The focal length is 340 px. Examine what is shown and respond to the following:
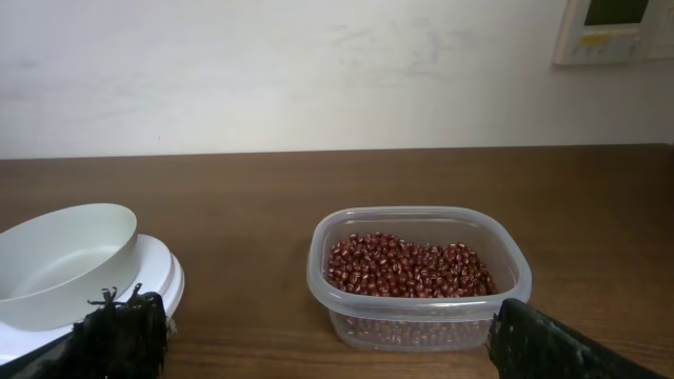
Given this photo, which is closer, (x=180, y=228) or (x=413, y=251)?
(x=413, y=251)

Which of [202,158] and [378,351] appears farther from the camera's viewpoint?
[202,158]

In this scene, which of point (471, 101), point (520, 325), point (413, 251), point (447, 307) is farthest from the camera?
point (471, 101)

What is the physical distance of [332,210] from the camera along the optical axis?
45.5cm

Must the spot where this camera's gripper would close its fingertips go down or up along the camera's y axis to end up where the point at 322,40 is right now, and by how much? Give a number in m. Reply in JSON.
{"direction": "up", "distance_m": 0.270}

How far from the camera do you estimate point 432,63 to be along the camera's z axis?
549mm

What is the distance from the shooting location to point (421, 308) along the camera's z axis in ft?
0.711

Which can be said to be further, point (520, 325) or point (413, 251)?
point (413, 251)

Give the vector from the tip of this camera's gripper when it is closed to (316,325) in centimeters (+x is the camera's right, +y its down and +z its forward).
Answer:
(-1.5, 8.4, 20.1)

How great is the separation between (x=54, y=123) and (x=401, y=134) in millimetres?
641

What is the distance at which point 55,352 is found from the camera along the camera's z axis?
0.202 ft

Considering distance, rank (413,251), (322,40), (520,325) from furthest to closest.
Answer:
1. (322,40)
2. (413,251)
3. (520,325)

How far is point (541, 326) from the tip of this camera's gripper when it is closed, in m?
0.050

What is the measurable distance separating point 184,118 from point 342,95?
287 millimetres

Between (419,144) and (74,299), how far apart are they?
0.530 m

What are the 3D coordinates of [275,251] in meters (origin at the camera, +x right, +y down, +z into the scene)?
(-0.067, 0.070, 0.387)

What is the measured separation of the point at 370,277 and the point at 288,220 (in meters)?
0.196

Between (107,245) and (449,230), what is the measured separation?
0.323 m

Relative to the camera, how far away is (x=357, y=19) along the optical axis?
522 mm

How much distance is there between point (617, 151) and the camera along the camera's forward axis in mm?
575

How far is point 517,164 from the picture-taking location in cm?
54.6

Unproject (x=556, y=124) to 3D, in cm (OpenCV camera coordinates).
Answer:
(38.5, -11.1, 58.8)

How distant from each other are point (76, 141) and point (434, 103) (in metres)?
0.666

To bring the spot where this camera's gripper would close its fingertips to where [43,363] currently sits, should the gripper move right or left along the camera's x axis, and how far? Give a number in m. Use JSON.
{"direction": "left", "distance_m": 0.049}

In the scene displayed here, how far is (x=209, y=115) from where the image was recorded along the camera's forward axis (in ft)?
1.992

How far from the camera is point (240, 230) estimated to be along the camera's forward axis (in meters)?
0.425

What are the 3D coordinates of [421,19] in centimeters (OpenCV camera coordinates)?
(13.3, -25.8, 51.8)
